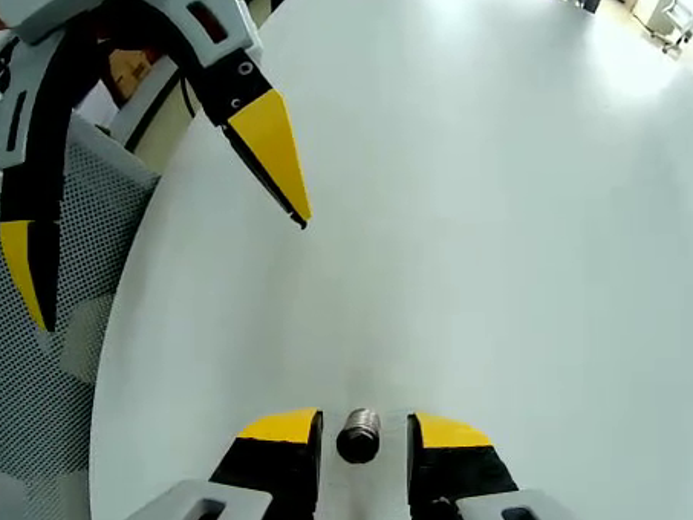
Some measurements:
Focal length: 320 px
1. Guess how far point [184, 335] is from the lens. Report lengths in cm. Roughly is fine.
Somewhere near 17 cm.
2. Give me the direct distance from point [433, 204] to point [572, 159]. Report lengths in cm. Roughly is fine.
Approximately 13 cm.
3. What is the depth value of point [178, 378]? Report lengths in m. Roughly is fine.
0.16 m or so.
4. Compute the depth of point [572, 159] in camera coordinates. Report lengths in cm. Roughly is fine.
Somewhere near 20 cm.
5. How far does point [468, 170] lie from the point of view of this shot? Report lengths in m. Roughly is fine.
It's roughly 0.20 m from the lens.
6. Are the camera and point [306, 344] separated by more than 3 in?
yep
